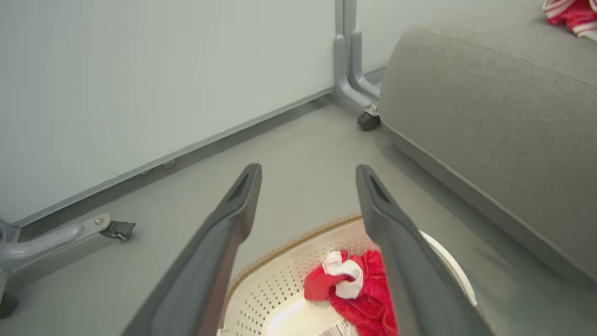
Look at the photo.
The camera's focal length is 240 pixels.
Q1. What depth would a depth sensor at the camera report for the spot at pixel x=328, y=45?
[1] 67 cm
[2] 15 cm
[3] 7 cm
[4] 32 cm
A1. 1

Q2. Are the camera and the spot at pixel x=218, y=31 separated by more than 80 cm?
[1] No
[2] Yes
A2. 1

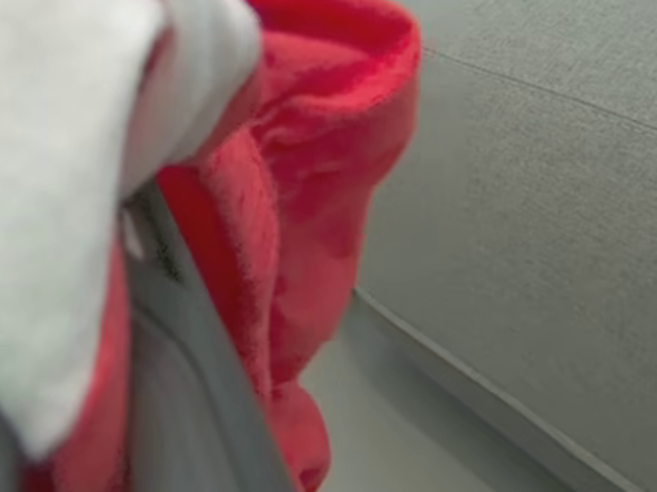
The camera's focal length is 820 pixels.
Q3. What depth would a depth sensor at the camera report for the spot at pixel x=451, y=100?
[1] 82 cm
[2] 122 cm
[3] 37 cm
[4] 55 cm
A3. 4

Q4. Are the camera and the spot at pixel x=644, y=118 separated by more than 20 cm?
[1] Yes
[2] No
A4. 1

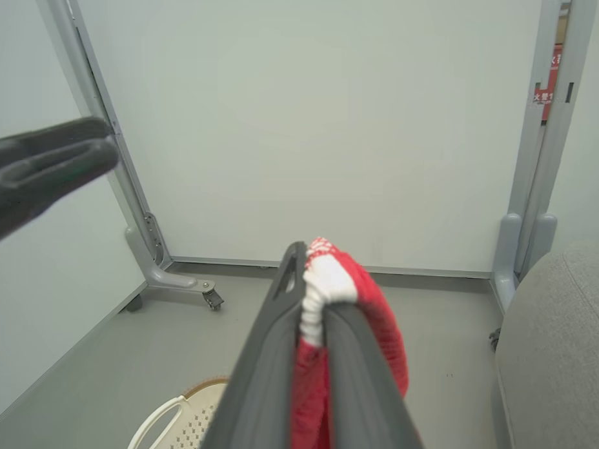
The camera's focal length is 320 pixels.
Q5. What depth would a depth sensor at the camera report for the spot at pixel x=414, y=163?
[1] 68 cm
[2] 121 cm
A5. 1

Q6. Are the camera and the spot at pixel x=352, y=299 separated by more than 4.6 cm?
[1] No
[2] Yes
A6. 2

